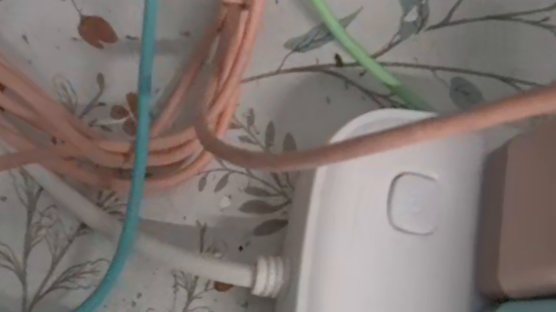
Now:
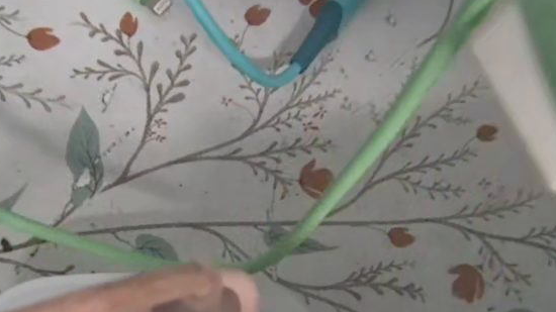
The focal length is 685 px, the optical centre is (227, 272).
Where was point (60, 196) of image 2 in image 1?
[389, 26]
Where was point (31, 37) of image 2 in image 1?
out of view
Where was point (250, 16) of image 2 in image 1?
out of view
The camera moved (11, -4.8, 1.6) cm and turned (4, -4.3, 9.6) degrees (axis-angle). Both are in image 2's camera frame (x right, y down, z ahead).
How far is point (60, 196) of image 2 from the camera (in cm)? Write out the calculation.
Match in image 1: (389, 26)
Lens distortion: small, but non-square pixels can throw off triangulation
Estimated depth ≈ 21.1 cm
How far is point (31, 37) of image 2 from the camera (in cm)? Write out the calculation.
Match in image 1: out of view, so can't triangulate
Estimated depth ≈ 21.8 cm
